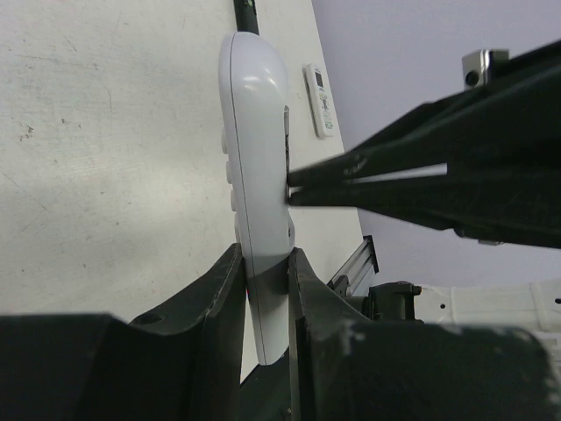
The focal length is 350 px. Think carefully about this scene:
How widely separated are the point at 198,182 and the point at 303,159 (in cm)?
26.0

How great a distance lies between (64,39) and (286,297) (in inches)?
10.36

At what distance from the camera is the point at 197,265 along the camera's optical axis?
326mm

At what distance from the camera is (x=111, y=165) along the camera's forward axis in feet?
0.860

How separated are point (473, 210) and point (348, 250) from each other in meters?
0.607

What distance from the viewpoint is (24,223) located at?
0.206 m

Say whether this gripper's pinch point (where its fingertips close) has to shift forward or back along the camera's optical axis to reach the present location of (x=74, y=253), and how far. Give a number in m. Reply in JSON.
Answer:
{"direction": "forward", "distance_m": 0.079}

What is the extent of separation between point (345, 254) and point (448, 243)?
24.4cm

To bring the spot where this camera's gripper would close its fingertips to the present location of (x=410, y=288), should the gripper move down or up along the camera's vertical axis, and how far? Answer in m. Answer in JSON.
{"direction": "down", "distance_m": 0.086}

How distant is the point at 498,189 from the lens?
3.69 inches

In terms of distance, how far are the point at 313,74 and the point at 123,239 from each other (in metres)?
0.473

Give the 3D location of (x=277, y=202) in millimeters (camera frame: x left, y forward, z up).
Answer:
(0, 114, 4)

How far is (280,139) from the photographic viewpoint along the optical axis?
4.12 inches

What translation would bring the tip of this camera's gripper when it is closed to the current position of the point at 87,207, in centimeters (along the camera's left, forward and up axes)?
(13.0, 9.1, 2.2)

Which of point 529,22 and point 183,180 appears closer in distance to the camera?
point 183,180

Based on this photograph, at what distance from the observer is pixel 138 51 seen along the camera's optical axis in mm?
299

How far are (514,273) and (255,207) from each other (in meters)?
0.770

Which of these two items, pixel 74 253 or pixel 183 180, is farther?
pixel 183 180

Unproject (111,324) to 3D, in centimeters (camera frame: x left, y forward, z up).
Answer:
(1.7, 3.4, -1.1)

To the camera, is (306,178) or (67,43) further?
(67,43)

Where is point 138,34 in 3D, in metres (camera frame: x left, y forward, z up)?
(0.124, 0.303, 0.159)

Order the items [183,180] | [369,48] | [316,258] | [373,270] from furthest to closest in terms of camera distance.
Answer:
1. [373,270]
2. [369,48]
3. [316,258]
4. [183,180]

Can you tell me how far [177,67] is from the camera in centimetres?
34.0

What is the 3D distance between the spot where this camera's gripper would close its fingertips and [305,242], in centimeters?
38.4

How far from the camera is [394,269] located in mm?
809

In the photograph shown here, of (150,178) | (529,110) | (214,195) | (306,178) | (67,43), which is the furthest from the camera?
(214,195)

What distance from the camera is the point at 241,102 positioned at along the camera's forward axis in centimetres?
9.3
